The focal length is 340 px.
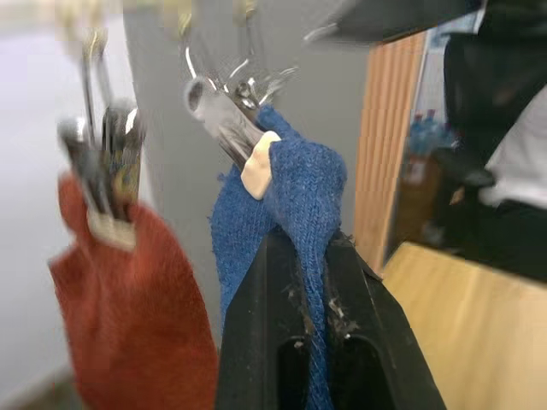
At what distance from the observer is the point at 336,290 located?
0.065 metres

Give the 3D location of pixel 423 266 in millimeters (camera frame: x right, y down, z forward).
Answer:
(186, 78, 410)

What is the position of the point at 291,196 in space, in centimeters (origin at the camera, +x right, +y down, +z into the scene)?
(0.5, -0.2, 8.2)

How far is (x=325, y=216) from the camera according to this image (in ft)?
0.253

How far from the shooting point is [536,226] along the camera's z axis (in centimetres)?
86.5

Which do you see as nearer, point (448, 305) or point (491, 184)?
point (448, 305)

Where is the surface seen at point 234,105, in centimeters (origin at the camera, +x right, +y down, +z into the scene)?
(-1.4, -3.5, 12.1)

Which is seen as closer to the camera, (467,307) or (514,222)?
(467,307)

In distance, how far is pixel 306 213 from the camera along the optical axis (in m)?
0.077

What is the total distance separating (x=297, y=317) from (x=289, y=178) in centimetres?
3.6

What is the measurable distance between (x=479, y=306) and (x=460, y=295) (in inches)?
0.80

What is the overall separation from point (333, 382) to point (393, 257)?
39.5 cm

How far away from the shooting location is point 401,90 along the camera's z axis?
0.305 metres

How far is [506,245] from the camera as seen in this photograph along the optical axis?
0.902 meters

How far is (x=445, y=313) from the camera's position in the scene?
336mm

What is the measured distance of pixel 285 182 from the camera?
0.278 feet

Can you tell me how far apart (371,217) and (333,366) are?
32.1 centimetres

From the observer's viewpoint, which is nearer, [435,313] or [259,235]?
[259,235]

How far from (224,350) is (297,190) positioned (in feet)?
0.129

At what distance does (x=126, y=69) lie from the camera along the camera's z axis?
810 mm

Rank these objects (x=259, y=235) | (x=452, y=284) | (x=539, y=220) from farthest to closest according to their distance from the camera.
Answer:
(x=539, y=220) → (x=452, y=284) → (x=259, y=235)

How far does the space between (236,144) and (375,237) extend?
29.9 cm

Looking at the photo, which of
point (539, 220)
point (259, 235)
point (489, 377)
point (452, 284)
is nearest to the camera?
point (259, 235)
